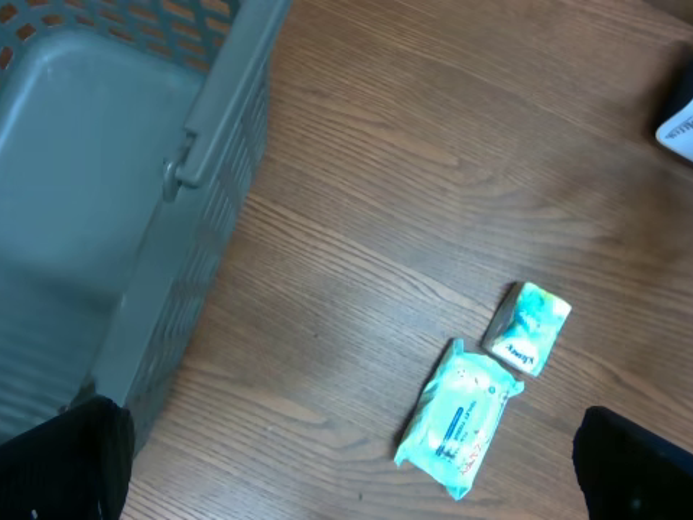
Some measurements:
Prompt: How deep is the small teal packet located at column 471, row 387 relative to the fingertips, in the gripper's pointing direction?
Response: 26.3 cm in the pointing direction.

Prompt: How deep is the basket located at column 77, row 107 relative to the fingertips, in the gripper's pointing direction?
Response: 37.0 cm in the pointing direction.

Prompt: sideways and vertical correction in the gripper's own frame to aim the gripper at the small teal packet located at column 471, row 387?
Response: It's 11.0 cm right and 22.0 cm down.

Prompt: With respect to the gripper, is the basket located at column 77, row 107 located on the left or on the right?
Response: left

